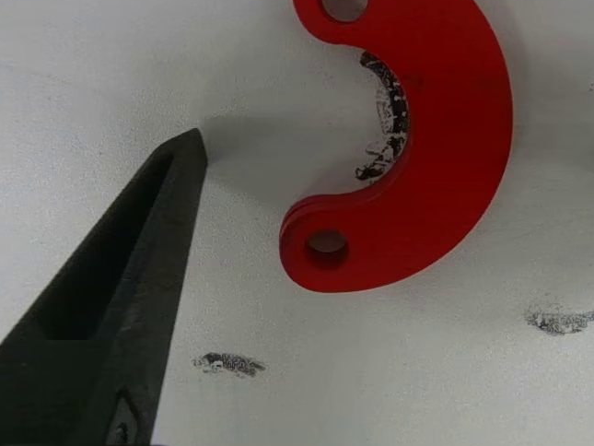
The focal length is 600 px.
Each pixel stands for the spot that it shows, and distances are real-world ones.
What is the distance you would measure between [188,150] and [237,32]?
0.028 metres

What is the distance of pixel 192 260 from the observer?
141 mm

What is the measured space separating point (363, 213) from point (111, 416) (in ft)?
0.207

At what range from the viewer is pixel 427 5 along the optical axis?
0.106m

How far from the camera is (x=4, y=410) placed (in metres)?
0.072

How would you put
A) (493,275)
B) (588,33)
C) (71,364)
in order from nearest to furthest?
(71,364) → (588,33) → (493,275)

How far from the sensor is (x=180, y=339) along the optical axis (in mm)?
149

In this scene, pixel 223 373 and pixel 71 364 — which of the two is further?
pixel 223 373

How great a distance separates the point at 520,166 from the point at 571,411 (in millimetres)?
66

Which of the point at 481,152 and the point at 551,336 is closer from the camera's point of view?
the point at 481,152

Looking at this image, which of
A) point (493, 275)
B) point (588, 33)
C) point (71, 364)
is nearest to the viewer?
point (71, 364)

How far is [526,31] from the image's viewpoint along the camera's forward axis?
0.374 ft

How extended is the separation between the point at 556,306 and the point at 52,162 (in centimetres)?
11.9

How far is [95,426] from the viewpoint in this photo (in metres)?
0.073

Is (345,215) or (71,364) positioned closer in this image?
(71,364)

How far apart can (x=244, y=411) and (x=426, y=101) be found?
91 mm

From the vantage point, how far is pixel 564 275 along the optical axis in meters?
0.132

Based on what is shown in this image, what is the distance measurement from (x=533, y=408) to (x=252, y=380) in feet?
0.230

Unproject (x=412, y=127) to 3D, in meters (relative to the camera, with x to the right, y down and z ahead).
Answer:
(0.023, -0.019, 0.115)

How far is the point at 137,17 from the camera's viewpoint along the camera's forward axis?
0.123 metres

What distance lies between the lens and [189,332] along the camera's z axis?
0.148 meters

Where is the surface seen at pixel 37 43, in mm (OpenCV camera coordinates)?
(-53, -37, 127)

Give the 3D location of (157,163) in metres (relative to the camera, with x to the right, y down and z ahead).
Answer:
(-0.024, -0.011, 0.107)
